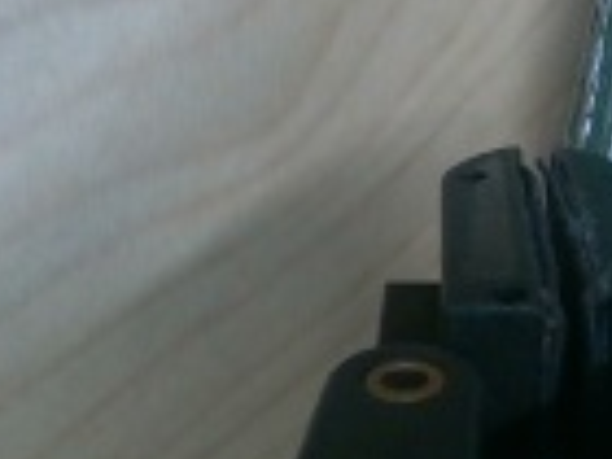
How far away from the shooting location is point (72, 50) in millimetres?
136

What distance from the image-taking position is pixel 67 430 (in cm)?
13.6

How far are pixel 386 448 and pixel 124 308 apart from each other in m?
0.076

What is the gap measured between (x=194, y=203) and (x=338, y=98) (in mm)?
25

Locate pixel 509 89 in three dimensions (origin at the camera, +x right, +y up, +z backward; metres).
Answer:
(0.029, 0.020, -0.131)

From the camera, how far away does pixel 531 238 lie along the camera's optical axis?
0.291 feet

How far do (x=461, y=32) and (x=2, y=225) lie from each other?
69 millimetres

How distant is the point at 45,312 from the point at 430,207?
0.180 feet

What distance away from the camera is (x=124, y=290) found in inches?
5.33

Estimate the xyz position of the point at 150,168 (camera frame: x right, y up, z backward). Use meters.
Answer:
(-0.021, 0.009, -0.135)

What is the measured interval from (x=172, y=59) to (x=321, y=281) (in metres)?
0.037

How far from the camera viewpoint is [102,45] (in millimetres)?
136

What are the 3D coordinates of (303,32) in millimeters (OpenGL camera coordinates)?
(0, 28, -134)

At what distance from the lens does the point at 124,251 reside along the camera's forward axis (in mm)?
136

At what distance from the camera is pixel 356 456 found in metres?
0.065

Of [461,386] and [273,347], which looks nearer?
[461,386]

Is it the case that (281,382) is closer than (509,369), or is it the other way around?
(509,369)

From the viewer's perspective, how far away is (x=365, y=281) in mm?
133

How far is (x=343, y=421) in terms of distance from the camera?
0.069 meters

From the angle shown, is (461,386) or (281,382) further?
(281,382)

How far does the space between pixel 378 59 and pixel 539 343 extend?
0.214ft
